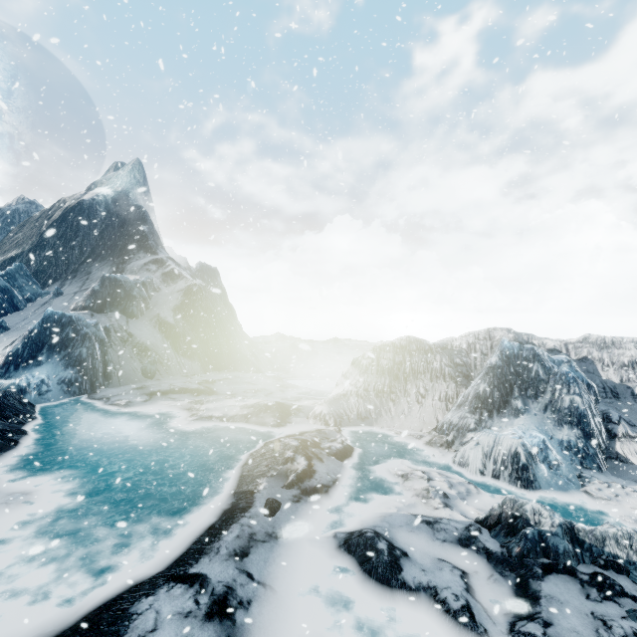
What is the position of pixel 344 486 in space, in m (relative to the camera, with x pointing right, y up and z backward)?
(0.92, -5.85, -11.11)

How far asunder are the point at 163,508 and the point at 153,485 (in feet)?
5.54

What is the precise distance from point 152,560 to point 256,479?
374 centimetres

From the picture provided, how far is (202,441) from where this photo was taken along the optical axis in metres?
15.2

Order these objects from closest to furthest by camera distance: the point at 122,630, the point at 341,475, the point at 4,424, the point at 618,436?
the point at 122,630, the point at 341,475, the point at 618,436, the point at 4,424

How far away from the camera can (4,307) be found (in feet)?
109

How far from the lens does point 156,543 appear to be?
7.95 m

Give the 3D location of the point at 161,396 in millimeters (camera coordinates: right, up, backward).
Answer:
(-10967, -5466, -22281)

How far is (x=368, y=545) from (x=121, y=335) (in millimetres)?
30203

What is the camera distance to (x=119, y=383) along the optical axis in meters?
25.8

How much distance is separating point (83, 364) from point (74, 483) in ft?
53.6

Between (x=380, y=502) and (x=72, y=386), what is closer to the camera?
(x=380, y=502)

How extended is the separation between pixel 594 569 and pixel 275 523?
714 centimetres

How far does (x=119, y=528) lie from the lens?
28.2 ft

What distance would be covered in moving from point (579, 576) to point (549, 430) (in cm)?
937

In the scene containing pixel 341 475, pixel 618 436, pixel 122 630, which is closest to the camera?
pixel 122 630

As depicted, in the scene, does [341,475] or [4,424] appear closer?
[341,475]

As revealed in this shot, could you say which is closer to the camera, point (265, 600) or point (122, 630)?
point (122, 630)

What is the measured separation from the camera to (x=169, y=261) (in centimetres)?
4444

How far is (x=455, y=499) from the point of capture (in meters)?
10.2

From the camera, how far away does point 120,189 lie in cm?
5325

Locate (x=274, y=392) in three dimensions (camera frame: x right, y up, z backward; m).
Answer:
(-3.61, -6.04, -25.95)

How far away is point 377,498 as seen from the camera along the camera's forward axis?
34.1 ft
